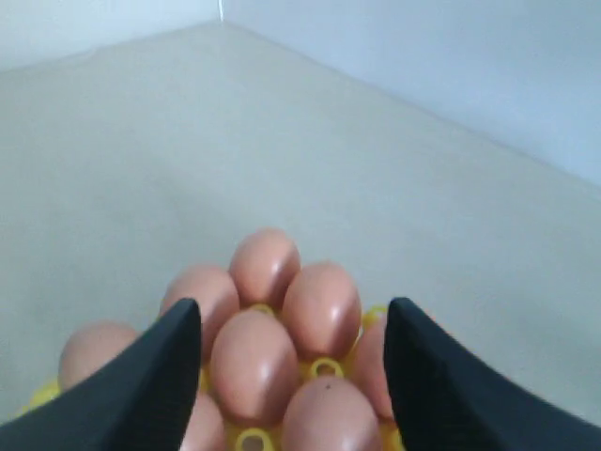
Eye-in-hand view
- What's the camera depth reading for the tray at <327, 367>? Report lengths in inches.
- 8.9 inches from the camera.
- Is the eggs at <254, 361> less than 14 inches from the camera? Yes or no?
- Yes
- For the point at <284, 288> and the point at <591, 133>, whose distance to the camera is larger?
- The point at <591, 133>.
